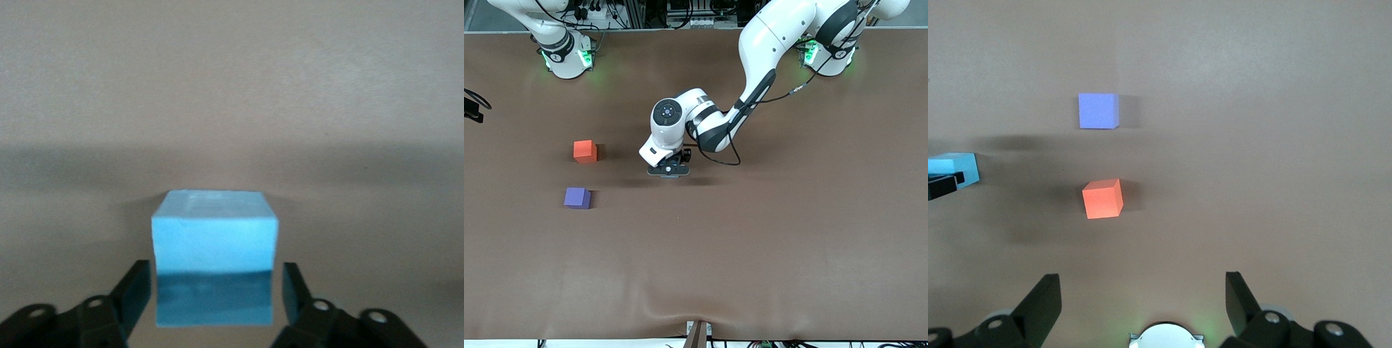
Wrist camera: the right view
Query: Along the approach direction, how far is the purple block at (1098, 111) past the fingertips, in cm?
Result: approx. 35.9 centimeters
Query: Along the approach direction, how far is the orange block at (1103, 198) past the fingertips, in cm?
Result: approx. 38.8 centimeters
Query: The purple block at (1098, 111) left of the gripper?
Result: yes
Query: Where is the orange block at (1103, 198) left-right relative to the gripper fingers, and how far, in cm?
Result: left by 10.1 centimeters
